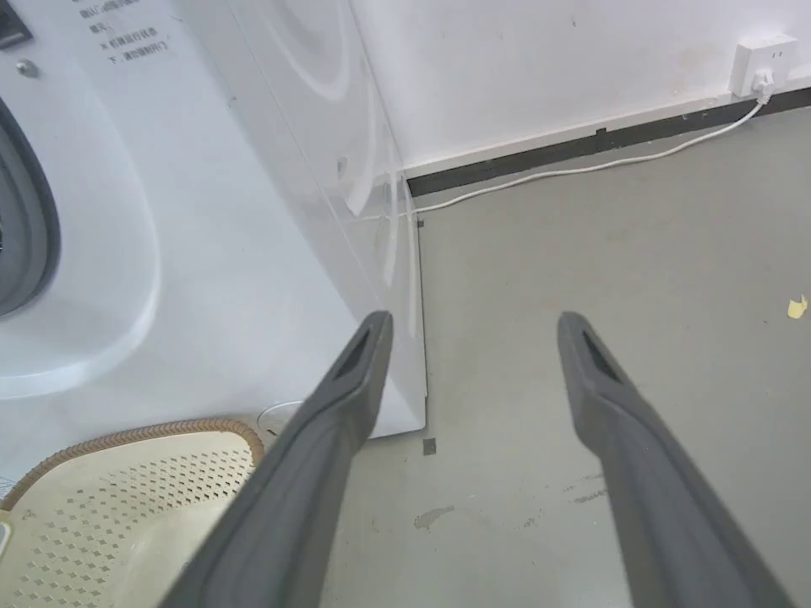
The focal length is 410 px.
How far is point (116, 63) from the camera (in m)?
0.19
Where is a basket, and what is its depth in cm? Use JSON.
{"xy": [204, 456], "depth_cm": 43.9}
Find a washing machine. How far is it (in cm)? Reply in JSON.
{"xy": [179, 212], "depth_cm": 24.8}
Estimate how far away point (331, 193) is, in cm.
33.2
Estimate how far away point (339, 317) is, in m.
0.33
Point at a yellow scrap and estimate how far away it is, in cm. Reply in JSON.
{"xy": [797, 306], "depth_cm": 53.5}
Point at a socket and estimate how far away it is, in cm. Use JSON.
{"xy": [761, 55], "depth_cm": 71.1}
